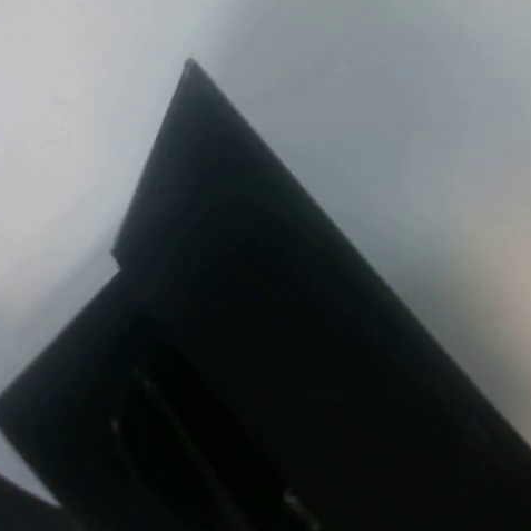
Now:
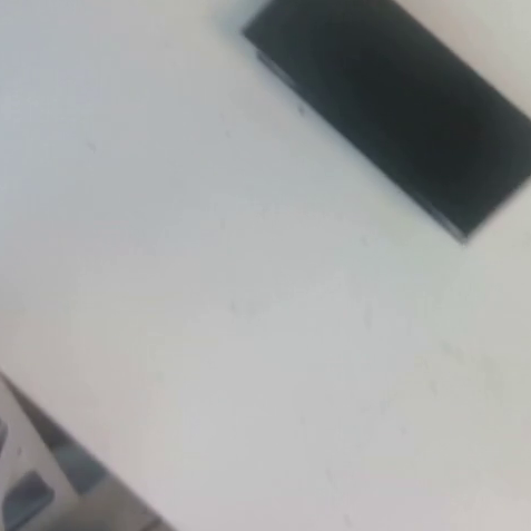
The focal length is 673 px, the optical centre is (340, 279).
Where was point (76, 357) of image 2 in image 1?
out of view
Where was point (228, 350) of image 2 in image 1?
out of view
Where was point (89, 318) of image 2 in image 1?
out of view
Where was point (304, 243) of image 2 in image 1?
out of view
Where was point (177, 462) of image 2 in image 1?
out of view
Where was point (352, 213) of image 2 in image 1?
out of view
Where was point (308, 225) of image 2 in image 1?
out of view
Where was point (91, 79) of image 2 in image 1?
out of view
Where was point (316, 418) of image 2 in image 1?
out of view
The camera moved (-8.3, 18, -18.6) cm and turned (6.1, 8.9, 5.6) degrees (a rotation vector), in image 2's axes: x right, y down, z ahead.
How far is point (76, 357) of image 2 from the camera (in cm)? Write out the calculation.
Match in image 1: out of view, so can't triangulate
Depth by eye ≈ 42.9 cm
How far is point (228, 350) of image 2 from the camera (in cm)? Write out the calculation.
Match in image 1: out of view, so can't triangulate
Depth by eye ≈ 41.4 cm
